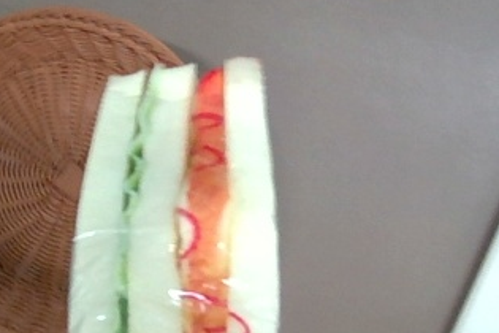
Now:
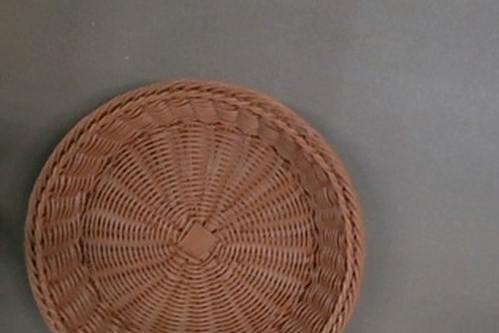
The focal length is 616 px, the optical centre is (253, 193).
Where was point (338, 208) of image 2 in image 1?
hidden
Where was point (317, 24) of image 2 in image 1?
out of view
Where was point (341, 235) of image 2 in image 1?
hidden
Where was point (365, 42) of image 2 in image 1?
out of view
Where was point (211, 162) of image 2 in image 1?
[90, 100]
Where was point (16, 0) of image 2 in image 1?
out of view
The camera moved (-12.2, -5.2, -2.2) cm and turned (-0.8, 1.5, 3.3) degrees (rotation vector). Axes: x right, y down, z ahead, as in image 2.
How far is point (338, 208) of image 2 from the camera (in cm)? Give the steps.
Same point in image 1: hidden, so can't triangulate
Estimated depth ~ 52.4 cm
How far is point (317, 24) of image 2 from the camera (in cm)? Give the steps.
Same point in image 1: out of view, so can't triangulate
Estimated depth ~ 54.9 cm
